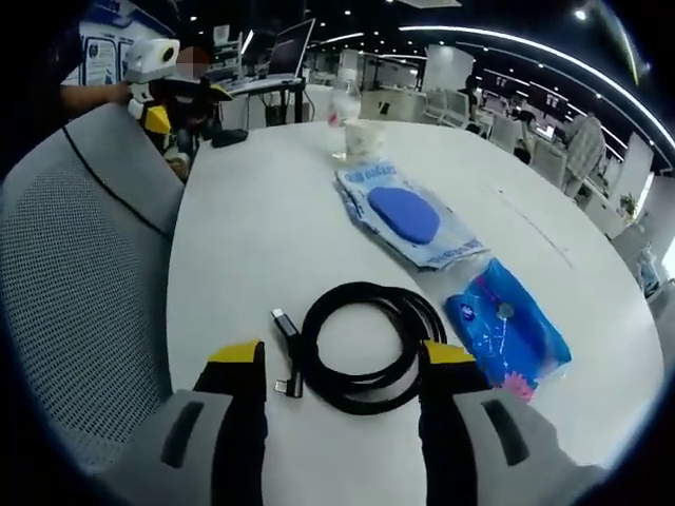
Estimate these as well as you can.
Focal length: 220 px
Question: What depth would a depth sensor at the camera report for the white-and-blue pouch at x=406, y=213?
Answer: 267 mm

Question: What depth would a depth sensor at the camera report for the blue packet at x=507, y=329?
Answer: 151 mm

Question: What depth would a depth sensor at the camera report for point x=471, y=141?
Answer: 713 mm

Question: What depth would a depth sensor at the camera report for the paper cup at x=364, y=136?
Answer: 311 mm

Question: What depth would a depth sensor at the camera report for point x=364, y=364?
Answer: 148 mm

